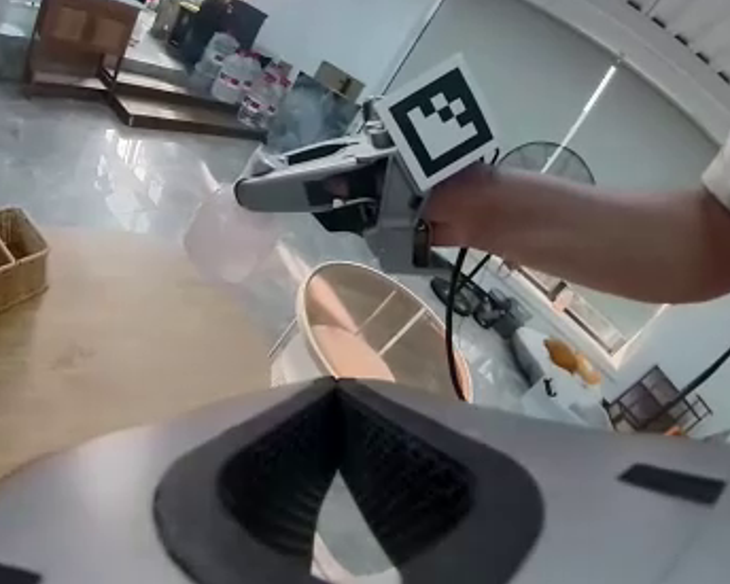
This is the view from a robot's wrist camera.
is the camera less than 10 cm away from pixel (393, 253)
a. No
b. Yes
a
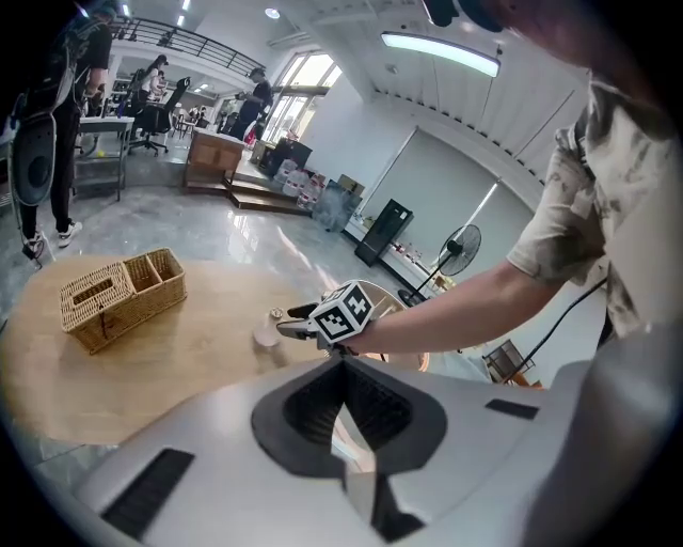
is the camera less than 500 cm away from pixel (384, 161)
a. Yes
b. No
a
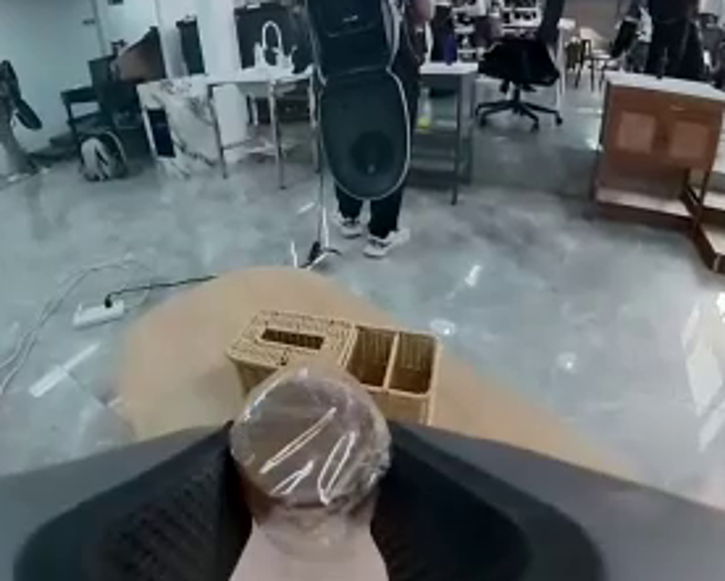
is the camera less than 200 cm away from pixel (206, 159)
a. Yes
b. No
b
